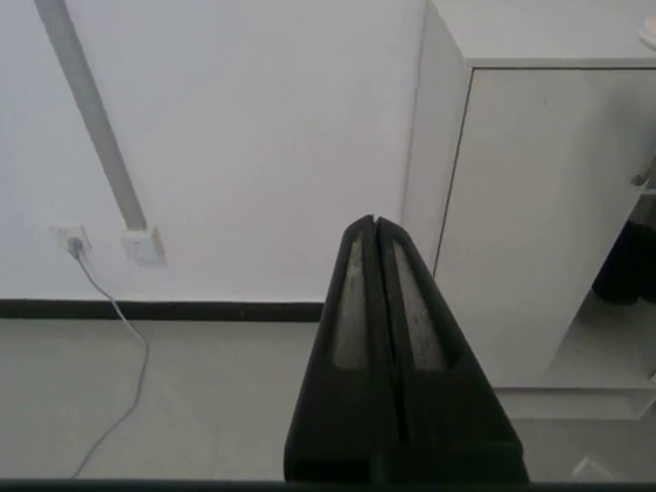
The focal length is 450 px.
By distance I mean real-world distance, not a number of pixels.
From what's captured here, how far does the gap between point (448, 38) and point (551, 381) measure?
649 millimetres

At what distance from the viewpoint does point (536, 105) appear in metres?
0.442

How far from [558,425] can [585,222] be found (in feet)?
1.787

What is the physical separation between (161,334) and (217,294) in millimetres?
171

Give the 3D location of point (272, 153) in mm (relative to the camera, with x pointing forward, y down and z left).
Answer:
(787, -160, 95)

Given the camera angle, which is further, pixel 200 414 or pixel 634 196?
pixel 200 414

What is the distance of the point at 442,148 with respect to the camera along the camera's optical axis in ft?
1.710

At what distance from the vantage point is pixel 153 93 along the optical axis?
28.52 inches

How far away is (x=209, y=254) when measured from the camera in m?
0.949

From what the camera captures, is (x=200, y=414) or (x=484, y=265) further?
(x=200, y=414)

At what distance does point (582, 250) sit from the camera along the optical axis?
58.0 centimetres

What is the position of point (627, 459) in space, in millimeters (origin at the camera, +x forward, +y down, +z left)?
(845, 410, -575)

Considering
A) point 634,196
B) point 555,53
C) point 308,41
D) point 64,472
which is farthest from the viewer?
point 64,472

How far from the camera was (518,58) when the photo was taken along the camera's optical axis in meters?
0.408

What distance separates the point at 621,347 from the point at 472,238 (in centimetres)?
53.8

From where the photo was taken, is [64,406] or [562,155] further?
[64,406]

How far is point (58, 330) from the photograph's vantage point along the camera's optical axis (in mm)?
1076

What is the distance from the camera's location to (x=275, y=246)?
92.9cm

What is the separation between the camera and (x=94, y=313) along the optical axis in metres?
1.081

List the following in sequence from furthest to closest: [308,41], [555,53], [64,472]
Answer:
[64,472] > [308,41] > [555,53]

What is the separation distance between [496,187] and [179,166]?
549 millimetres

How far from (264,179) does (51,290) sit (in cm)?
60.4

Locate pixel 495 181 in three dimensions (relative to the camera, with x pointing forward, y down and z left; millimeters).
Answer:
(501, -73, -187)
